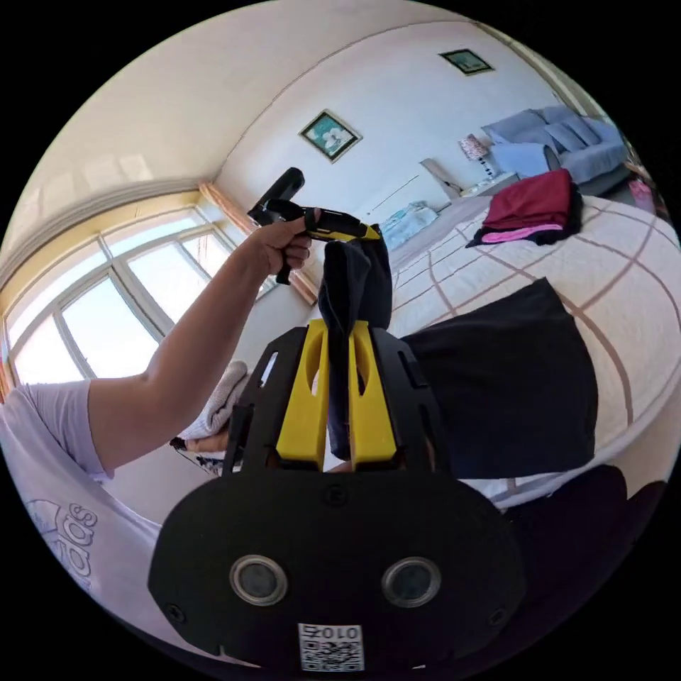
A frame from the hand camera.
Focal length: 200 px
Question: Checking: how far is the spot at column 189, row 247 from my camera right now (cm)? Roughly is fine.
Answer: Close to 184 cm.

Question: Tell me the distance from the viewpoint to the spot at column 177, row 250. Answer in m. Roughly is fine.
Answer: 1.68 m, roughly.

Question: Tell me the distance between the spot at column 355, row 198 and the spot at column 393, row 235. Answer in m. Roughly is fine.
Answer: Close to 0.80 m.

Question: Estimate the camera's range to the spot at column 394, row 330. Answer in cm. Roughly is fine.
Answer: I'd estimate 59 cm.

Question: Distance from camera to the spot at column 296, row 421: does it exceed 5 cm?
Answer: Yes

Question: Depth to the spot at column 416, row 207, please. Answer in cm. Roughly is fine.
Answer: Depth: 170 cm.

